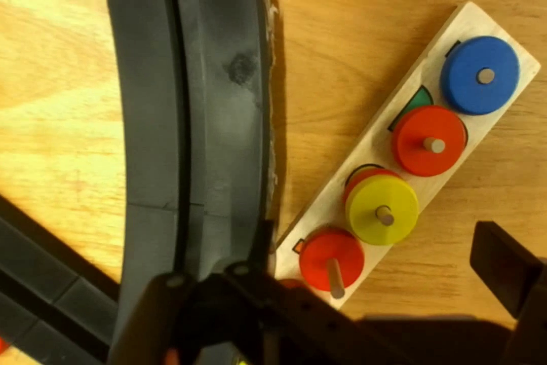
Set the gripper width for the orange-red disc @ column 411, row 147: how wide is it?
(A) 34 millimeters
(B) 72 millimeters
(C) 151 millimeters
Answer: A
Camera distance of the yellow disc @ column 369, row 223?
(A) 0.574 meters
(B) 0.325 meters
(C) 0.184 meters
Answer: C
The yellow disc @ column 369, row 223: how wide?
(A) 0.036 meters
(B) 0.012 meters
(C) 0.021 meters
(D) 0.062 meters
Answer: A
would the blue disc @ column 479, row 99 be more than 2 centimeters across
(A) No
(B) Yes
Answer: B
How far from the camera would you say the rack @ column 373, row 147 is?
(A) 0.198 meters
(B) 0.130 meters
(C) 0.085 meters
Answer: A
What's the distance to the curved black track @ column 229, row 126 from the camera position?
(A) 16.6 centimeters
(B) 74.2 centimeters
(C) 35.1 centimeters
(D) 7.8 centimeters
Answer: A
